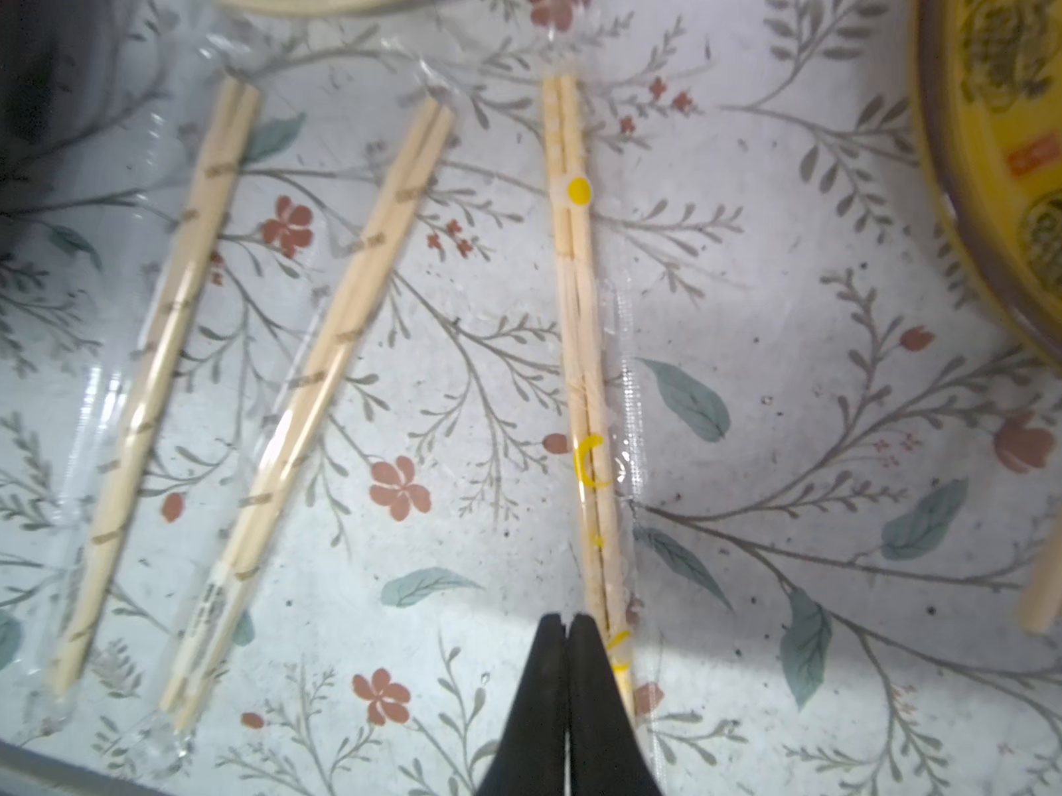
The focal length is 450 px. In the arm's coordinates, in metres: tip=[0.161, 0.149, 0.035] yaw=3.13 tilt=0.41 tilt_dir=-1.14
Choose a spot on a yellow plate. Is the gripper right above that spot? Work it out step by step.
Yellow plate: at (1061, 97)
Where the gripper would land: (587, 581)
Gap right in the image ≈ 0.095 m
Gap up in the image ≈ 0.106 m
Image right, in the arm's axes = (cos(yaw), sin(yaw)) = (cos(3.13), sin(3.13)) = (-1.000, 0.012)
Image up, in the arm's axes = (-sin(yaw), cos(yaw)) = (-0.012, -1.000)
Move = gap right · image right + gap up · image up = 0.095 · (-1.000, 0.012) + 0.106 · (-0.012, -1.000) = (-0.096, -0.105) m
Goal = tip + move = (0.161, 0.149) + (-0.096, -0.105) = (0.065, 0.044) m
Distance to move = √((-0.096)² + (-0.105)²) = 0.142 m
Lined up (within 0.02 m)? 0.142 ≥ 0.02, so no
